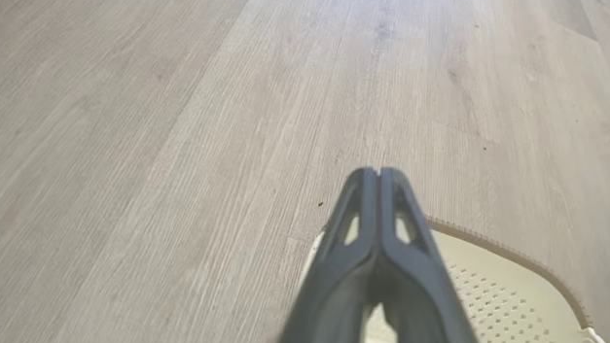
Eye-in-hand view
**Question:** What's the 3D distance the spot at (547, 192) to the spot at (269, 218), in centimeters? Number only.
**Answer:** 50.5

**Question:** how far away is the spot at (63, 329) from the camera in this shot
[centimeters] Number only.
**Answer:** 51.3

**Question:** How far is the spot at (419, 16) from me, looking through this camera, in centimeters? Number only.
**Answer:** 105.9

